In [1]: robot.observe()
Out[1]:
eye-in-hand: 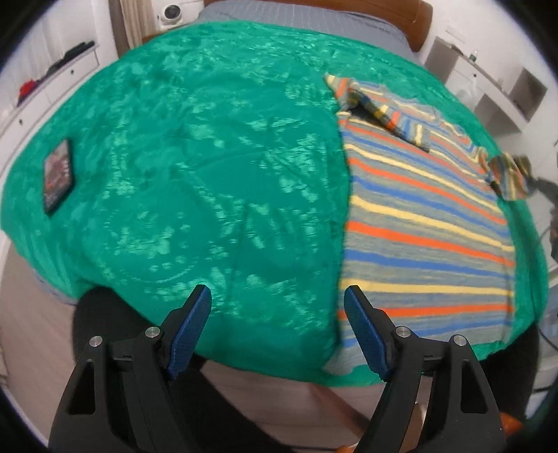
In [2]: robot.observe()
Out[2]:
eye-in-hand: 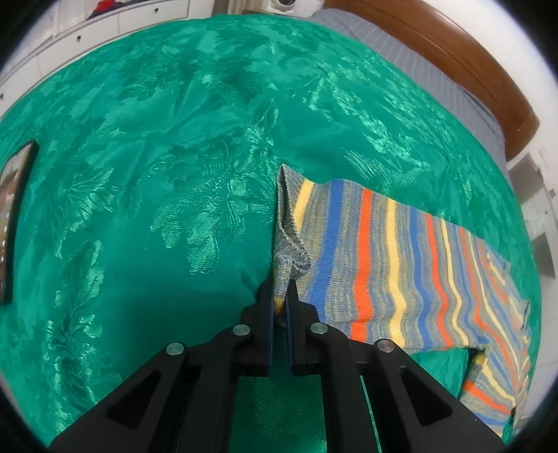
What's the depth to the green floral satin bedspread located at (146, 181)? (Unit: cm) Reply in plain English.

From the look of it, the green floral satin bedspread located at (146, 181) is 12.0 centimetres from the camera.

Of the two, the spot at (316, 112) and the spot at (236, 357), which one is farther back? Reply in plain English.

Of the pair the spot at (316, 112) and the spot at (236, 357), the one farther out is the spot at (316, 112).

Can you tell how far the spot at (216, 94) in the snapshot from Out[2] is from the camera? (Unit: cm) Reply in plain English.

The distance from the camera to the spot at (216, 94) in the snapshot from Out[2] is 16.6 centimetres.

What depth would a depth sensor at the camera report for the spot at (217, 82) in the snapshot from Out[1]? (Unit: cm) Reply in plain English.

The depth of the spot at (217, 82) in the snapshot from Out[1] is 30.0 centimetres.

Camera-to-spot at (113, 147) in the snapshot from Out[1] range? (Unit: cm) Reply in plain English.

The range from the camera to the spot at (113, 147) in the snapshot from Out[1] is 21.8 centimetres.

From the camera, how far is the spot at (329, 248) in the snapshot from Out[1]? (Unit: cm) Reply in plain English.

The z-distance from the camera to the spot at (329, 248) in the snapshot from Out[1] is 18.8 centimetres.

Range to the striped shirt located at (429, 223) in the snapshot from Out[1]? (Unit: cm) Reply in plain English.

From the look of it, the striped shirt located at (429, 223) in the snapshot from Out[1] is 20.8 centimetres from the camera.

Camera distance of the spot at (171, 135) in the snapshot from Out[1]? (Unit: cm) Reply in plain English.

The depth of the spot at (171, 135) in the snapshot from Out[1] is 23.1 centimetres.

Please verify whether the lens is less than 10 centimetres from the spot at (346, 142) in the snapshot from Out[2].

no

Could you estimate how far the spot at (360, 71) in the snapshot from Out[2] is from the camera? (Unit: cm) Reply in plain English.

The camera sees the spot at (360, 71) in the snapshot from Out[2] at a depth of 31.9 centimetres.

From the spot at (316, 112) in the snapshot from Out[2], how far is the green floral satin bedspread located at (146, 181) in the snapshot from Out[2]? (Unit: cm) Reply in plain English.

distance from the spot at (316, 112) in the snapshot from Out[2] to the green floral satin bedspread located at (146, 181) in the snapshot from Out[2] is roughly 16.2 centimetres

